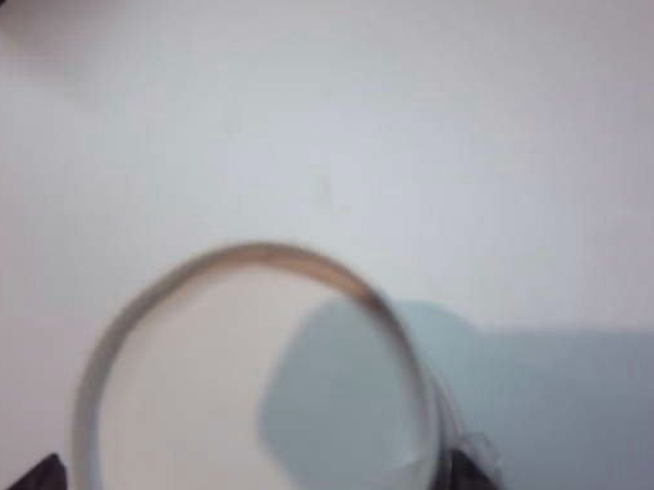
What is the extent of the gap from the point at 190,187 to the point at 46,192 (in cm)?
5.4

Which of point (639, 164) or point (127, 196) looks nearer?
point (639, 164)

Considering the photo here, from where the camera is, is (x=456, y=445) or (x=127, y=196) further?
(x=127, y=196)

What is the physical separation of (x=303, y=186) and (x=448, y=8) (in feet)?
0.277

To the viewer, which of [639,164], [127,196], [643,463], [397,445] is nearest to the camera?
[397,445]

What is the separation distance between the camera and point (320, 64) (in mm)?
208

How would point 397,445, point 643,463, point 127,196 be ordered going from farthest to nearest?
point 127,196, point 643,463, point 397,445

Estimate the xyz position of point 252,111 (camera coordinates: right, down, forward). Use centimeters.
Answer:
(-2.6, -4.7, 20.6)

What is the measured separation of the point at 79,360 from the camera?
0.183m

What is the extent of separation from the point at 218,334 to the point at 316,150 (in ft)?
0.387

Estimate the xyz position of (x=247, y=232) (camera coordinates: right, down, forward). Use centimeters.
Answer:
(-2.6, -0.4, 19.0)

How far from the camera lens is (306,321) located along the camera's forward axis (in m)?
0.087

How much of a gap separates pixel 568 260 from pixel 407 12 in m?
0.106

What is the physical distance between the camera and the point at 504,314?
16.8 centimetres

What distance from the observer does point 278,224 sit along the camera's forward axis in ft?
0.620

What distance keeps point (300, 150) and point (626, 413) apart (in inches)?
4.86

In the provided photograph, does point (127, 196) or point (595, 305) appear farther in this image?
point (127, 196)

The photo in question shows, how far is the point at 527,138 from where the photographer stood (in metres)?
0.186

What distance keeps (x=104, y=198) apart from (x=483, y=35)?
0.144 meters

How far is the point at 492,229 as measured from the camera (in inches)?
6.99

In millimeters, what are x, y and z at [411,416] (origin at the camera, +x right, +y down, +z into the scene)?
(11, 23, 80)

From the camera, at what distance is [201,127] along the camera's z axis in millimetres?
207

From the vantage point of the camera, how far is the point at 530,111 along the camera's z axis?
0.189 m
